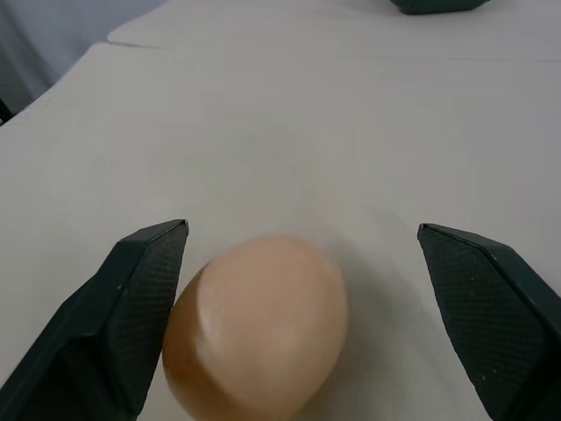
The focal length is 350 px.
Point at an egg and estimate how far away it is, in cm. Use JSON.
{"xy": [254, 324], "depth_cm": 7.2}
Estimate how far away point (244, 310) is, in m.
0.07
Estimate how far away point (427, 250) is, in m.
0.10
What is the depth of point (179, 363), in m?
0.07
